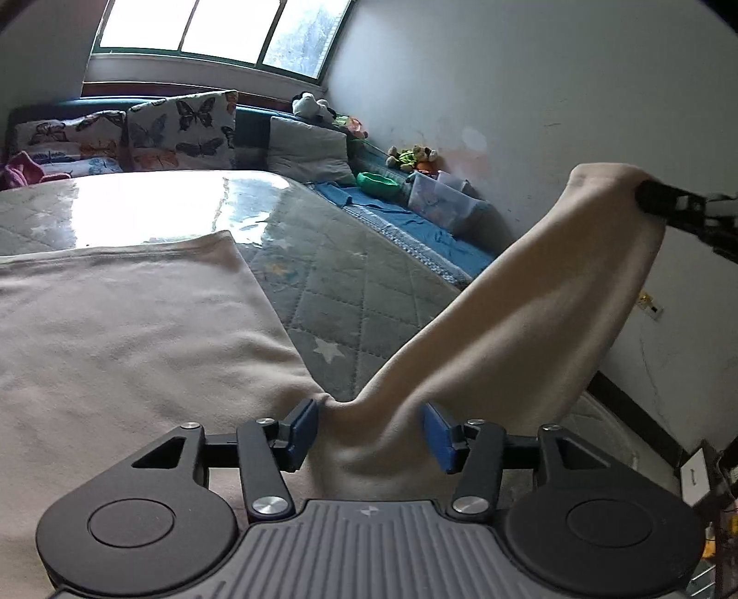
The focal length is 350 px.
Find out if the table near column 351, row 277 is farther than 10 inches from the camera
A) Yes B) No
A)
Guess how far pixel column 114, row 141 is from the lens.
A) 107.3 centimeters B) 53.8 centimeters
A)
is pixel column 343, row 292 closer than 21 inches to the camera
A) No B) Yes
B)
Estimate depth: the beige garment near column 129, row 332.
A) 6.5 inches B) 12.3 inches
A)
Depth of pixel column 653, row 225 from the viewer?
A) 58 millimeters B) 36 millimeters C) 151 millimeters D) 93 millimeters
C)
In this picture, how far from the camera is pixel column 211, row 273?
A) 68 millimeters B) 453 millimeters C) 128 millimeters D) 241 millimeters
D)
